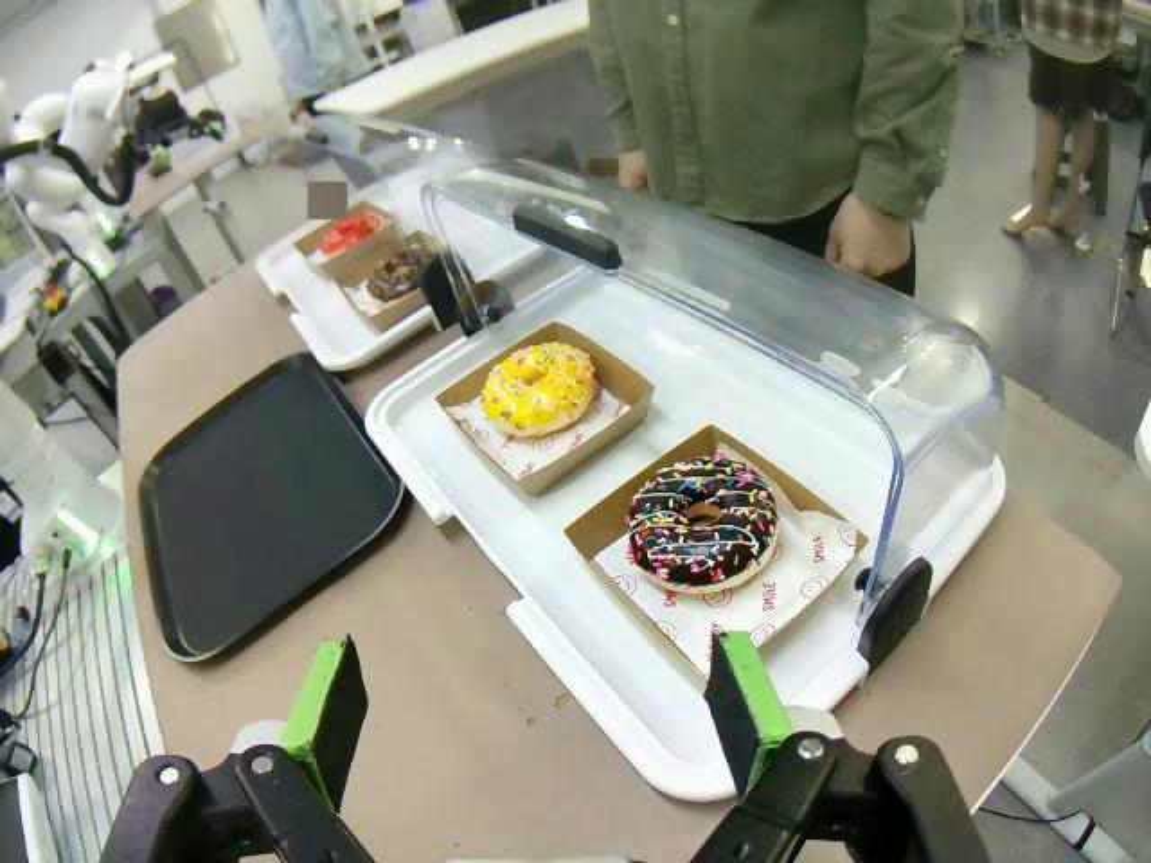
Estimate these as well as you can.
<question>Camera directions only: what left/right, up/down and forward/back move takes the yellow donut near 542,387 to the sprinkled chocolate donut near 680,549?</question>
<answer>right 8.8 cm / down 10.5 cm / back 13.3 cm</answer>
<question>Going by the image alone, is the sprinkled chocolate donut near 680,549 on the right or the left of the black tray near 274,486?</question>
<answer>right</answer>
<question>Measured from the camera, is the white tray near 624,678 farther or closer than the black tray near 274,486?</question>
<answer>closer</answer>
<question>The black tray near 274,486 is the target. Which way does the white tray near 624,678 have to move in the image to reach it, right or left?</question>
<answer>left</answer>
<question>The white tray near 624,678 is the goal: which vertical direction on screen gets the yellow donut near 542,387 there?</question>
<answer>down</answer>
<question>Is the measured width of the yellow donut near 542,387 below 4 cm? Write 1 for yes and 0 for no.</question>
<answer>0</answer>
<question>Is the width of the sprinkled chocolate donut near 680,549 too great for fingers that open to 18 cm? Write 1 for yes and 0 for no.</question>
<answer>0</answer>
